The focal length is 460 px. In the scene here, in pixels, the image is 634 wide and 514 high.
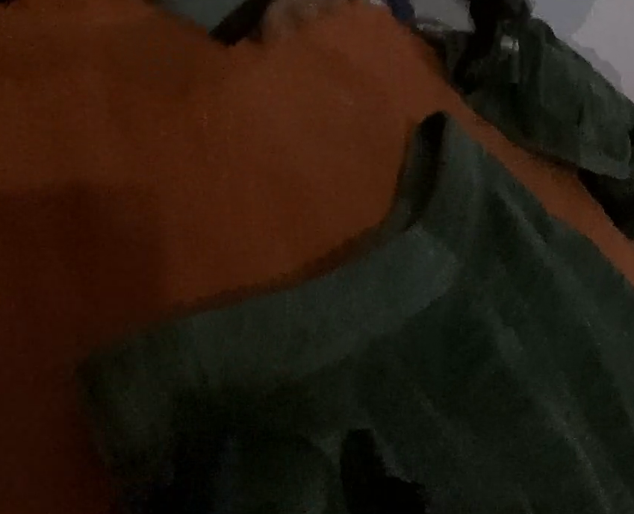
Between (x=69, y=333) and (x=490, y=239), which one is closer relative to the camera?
(x=69, y=333)

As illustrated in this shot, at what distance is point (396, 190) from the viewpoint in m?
0.315

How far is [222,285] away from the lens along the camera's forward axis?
213mm

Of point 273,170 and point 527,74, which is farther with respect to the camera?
point 527,74

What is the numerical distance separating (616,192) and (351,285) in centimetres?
52.5

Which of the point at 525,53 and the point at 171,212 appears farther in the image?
the point at 525,53

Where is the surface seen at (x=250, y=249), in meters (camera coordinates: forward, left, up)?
(0.232, 0.033, 0.004)

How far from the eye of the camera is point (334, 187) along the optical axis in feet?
0.948

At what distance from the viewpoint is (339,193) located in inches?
11.33

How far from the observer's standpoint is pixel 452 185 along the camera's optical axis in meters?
0.297

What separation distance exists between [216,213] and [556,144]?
17.24 inches

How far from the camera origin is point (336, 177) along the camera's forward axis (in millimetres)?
296

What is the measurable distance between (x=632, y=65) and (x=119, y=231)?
99.3 cm

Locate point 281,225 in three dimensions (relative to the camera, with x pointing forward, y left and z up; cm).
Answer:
(25.1, 1.9, 1.7)

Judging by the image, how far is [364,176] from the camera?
312 mm

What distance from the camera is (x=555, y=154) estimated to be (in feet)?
1.637

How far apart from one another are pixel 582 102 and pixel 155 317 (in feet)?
1.665

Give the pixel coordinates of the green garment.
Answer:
(479, 343)
